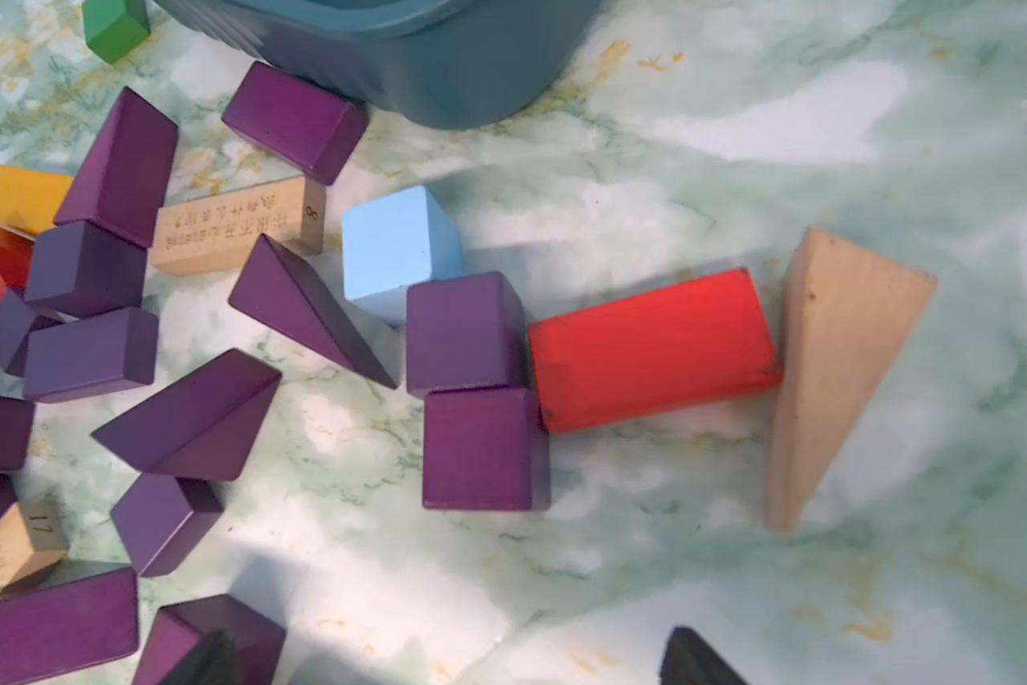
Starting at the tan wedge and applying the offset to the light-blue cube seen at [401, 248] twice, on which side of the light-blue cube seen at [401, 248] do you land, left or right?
left
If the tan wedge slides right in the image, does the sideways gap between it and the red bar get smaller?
no
